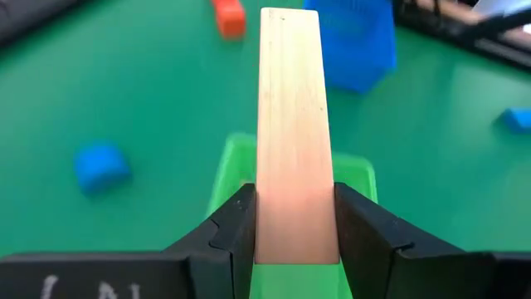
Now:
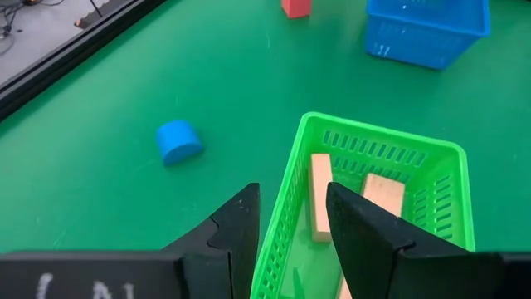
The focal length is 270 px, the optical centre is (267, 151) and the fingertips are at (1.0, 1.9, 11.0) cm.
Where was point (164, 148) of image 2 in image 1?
[83, 174]
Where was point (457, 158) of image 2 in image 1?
[368, 175]
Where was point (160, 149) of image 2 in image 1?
[79, 175]
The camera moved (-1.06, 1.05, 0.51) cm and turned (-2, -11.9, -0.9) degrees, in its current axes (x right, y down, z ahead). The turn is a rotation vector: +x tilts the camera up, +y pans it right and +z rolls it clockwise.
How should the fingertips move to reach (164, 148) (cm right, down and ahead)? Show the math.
Same point in image 1: (83, 174)
Lens distortion: small
With the camera's turn undone = (83, 174) rotated by (2, 11.9, 0.9) degrees = (156, 160)
Parallax in y = 160 − 148 = 12 px
Pixels from centre = 160 − 151 = 9 px
Depth = (focal length × move down − pixels from centre × move ahead) / parallax = (270 × 1.05 − 9 × 0.51) / 12 = (283.5 − 4.59) / 12 = 278.91 / 12 = 23.2 cm
Right of the camera = (x − centre x) × depth / focal length = (164 − 267) × 23.2 / 270 = -8.9 cm
Down from the camera = (y − centre y) × depth / focal length = (148 − 151) × 23.2 / 270 = -0.3 cm
From the fingertips = (right, down, depth) − fingertips = (-8.9, -0.3, 23.2) − (1.0, 1.9, 11.0) = (-9.9, -2.2, 12.2) cm
Between the fingers? no
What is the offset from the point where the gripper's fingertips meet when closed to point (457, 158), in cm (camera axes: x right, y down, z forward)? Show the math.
Same point in image 1: (368, 175)
Lens distortion: small, but the point shifts too little to triangulate reliably
Estimated depth ≈ 18.1 cm
Right of the camera ≈ 12.9 cm
Down from the camera ≈ 0.5 cm
From the fingertips = (right, down, depth) − fingertips = (12.9, 0.5, 18.1) − (1.0, 1.9, 11.0) = (11.9, -1.4, 7.1) cm
Between the fingers? no
